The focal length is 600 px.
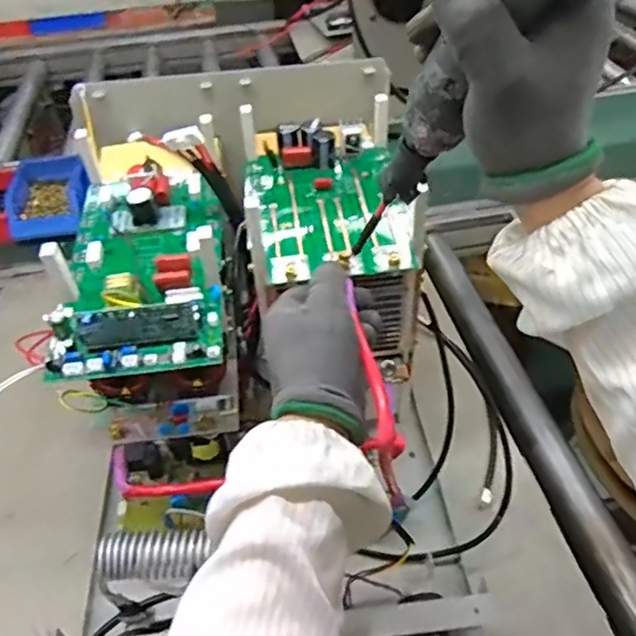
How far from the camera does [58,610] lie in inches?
20.80

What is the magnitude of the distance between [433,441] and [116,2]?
0.610m

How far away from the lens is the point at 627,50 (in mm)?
1368

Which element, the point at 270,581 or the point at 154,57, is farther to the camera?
the point at 154,57

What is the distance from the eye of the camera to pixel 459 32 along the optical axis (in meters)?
0.268

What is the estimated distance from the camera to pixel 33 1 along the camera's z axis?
2.184 ft

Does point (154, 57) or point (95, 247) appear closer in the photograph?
point (95, 247)

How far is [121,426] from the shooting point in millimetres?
495

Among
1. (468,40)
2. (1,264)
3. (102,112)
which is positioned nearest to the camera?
(468,40)

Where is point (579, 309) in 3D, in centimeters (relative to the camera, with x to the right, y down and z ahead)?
(12.8, -0.5, 29.8)

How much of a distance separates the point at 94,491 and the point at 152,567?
206 millimetres

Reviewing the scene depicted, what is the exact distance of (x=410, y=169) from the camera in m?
0.370

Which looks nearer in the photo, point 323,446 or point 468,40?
point 468,40

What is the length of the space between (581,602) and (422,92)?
1.488 feet

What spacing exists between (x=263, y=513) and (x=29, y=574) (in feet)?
1.131

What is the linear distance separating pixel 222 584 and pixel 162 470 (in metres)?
0.298

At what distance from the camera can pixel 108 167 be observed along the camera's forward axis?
60.3 centimetres

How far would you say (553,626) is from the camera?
1.695 feet

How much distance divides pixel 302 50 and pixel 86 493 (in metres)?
1.225

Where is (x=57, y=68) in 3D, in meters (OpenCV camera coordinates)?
(-0.687, -0.658, 1.552)

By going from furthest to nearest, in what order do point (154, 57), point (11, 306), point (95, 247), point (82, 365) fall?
point (154, 57), point (11, 306), point (95, 247), point (82, 365)

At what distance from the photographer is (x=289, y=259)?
0.471 m

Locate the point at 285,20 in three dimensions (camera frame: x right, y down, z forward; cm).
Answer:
(-8.6, -78.2, 155.5)
